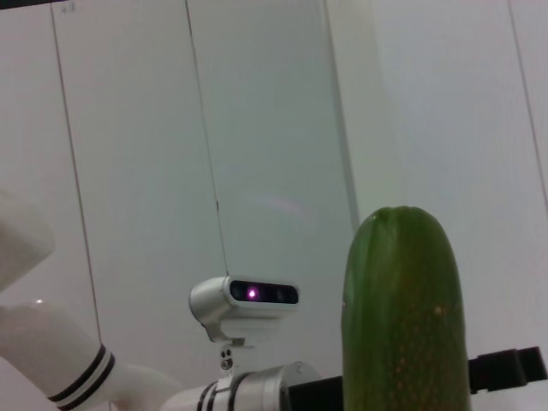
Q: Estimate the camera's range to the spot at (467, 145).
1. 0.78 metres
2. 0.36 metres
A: 1.
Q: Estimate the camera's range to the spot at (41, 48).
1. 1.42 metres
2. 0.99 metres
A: 1.
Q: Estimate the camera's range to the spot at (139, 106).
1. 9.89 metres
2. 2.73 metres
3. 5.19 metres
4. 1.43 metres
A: 4.
